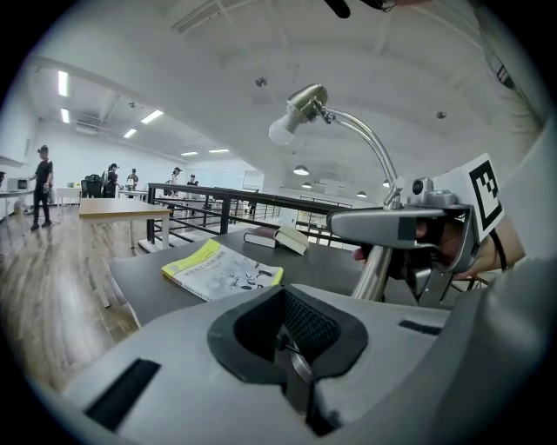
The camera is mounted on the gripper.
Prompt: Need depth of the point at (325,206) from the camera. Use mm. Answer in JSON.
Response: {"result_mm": 911}

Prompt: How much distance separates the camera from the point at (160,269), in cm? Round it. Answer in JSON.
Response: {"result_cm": 26}

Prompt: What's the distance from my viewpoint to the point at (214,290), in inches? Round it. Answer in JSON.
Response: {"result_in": 9}

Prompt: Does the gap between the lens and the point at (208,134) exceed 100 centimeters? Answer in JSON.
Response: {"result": true}

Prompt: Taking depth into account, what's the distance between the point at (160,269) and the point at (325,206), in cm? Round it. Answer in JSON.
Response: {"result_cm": 94}

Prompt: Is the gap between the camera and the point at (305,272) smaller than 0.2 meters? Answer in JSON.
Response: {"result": false}

